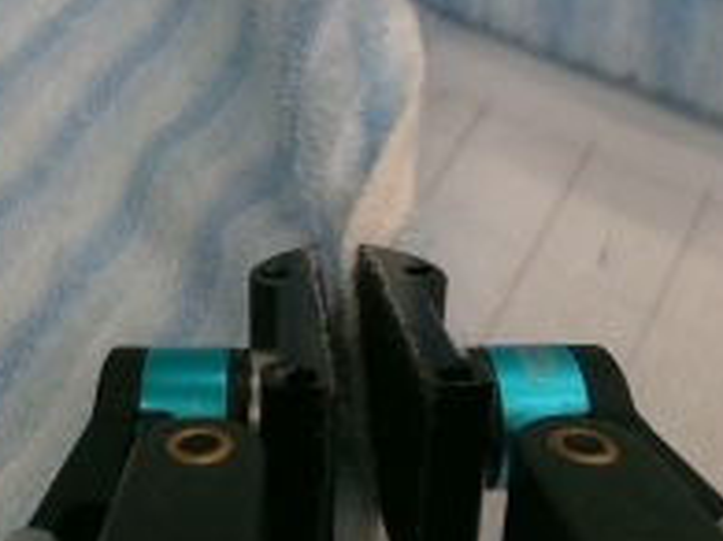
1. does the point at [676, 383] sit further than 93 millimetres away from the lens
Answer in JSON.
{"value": true}
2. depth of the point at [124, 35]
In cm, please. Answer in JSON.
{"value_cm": 15.0}
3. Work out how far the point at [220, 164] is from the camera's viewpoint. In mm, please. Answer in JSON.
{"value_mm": 124}
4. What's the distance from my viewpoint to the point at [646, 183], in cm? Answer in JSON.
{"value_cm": 14.1}
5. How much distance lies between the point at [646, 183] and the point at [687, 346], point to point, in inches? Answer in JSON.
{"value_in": 1.2}
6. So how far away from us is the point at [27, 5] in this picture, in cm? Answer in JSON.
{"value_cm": 15.5}
